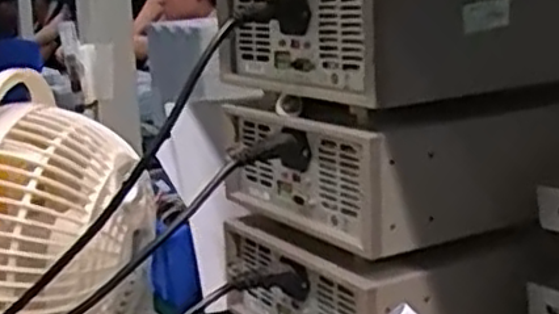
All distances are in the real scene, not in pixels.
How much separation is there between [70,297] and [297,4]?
0.875 feet

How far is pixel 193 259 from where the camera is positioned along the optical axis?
2.640 ft

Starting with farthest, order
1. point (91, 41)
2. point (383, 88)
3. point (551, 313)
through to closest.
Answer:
point (91, 41)
point (551, 313)
point (383, 88)

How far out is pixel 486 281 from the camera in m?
0.628

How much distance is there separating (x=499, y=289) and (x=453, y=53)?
7.10 inches

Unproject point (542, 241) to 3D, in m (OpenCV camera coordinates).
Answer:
(0.191, 0.061, 0.626)

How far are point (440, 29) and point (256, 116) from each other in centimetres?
18.1

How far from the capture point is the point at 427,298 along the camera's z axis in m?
0.618

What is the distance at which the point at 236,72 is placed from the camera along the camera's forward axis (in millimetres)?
706

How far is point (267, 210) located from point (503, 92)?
21.8 centimetres

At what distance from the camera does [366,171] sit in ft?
1.880

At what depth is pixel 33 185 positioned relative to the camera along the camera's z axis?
1.930 feet

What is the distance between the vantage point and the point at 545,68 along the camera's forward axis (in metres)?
0.630

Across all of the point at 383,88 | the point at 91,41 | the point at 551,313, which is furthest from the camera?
the point at 91,41

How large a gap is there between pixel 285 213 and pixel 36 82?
227 millimetres

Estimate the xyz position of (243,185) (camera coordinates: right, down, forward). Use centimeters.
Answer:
(-3.1, 2.5, 72.7)

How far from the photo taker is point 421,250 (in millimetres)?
612

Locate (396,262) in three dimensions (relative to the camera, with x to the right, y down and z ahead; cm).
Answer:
(8.4, 7.5, 61.1)

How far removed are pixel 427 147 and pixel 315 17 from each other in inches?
4.86

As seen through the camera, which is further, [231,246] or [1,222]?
[231,246]

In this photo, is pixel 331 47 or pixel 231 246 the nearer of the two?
pixel 331 47

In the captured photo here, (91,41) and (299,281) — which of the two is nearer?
(299,281)

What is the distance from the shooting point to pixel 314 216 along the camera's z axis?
645 millimetres
